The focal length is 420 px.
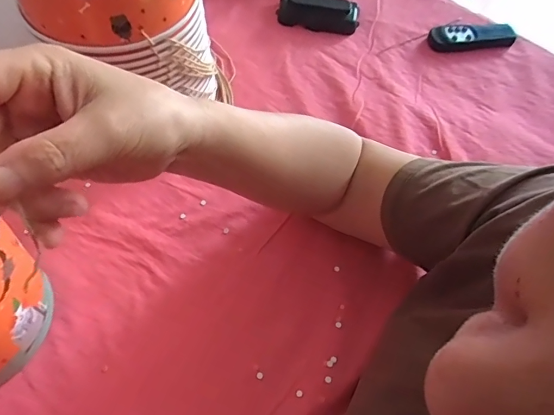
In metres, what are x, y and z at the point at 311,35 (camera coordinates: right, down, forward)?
(0.047, -0.232, 0.571)

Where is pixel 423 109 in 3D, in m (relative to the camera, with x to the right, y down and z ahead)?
(0.174, -0.117, 0.504)

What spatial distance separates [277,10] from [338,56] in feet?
0.395

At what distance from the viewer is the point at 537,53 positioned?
1.939ft

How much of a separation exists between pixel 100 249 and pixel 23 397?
0.136m

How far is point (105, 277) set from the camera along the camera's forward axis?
395 mm

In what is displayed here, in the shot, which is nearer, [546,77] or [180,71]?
[180,71]

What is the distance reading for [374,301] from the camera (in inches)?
15.13

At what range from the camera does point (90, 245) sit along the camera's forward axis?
1.342 ft

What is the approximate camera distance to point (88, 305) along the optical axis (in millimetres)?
382

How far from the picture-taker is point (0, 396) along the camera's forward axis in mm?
342

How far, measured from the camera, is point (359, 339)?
0.368m

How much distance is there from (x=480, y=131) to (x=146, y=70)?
375 mm

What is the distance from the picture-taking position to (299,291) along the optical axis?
1.308 feet

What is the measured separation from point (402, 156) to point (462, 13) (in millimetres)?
367

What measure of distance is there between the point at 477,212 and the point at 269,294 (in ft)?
0.644

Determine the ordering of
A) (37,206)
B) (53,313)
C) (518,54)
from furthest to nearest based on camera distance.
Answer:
(518,54), (53,313), (37,206)

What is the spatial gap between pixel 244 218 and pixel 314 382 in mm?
167

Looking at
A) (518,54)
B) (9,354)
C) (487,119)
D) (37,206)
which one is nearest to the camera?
(37,206)

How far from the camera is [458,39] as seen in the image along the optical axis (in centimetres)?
57.4

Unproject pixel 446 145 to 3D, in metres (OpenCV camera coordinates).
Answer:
(0.191, -0.070, 0.478)

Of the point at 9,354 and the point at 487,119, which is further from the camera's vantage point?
the point at 487,119

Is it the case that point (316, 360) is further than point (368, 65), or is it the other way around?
point (368, 65)
